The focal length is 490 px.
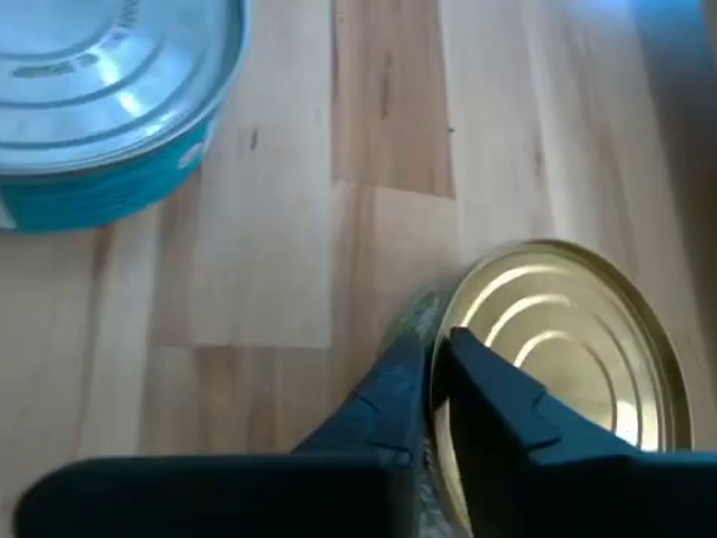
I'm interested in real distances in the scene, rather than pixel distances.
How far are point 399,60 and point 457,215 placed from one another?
43mm

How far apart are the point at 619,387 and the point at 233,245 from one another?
4.27 inches

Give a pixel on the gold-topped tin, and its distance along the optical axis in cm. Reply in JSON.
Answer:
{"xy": [563, 359], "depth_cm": 12.5}

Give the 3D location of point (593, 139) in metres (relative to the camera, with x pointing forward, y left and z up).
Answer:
(0.150, -0.075, 0.041)

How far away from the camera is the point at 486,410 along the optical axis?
0.233 feet

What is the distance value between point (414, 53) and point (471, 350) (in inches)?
3.17

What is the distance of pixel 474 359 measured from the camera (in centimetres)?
8.8

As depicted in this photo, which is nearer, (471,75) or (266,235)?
(266,235)

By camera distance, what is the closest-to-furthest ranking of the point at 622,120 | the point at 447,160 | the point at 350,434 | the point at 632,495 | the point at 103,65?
the point at 632,495 < the point at 350,434 < the point at 103,65 < the point at 447,160 < the point at 622,120

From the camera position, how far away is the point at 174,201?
3.82 inches

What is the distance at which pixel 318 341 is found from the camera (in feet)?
0.34

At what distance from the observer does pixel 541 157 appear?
0.456 feet

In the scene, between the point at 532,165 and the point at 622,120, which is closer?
the point at 532,165

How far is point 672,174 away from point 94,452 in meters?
0.19

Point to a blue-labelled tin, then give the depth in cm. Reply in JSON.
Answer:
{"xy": [57, 111], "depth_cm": 8.9}

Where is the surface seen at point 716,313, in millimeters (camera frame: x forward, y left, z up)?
(160, -125, -15)

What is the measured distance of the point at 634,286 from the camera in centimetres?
13.3

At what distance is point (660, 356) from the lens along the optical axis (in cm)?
13.5

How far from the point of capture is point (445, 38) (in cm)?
13.2
